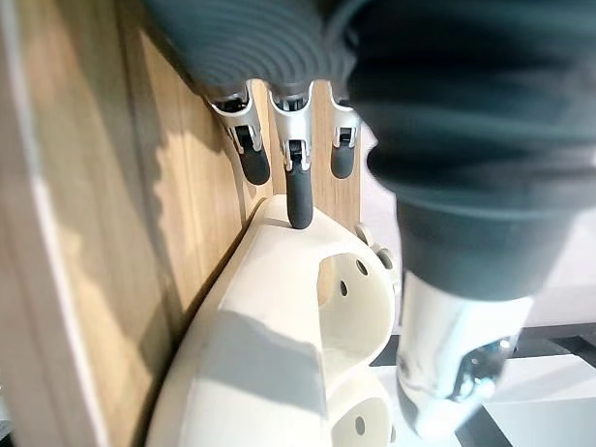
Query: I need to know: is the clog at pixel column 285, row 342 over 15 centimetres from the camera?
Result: no
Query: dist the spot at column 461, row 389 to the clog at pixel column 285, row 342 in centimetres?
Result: 5
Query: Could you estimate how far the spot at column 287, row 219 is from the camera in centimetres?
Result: 15
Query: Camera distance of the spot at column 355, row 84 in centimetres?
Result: 6
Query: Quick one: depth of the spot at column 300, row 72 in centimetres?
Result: 8
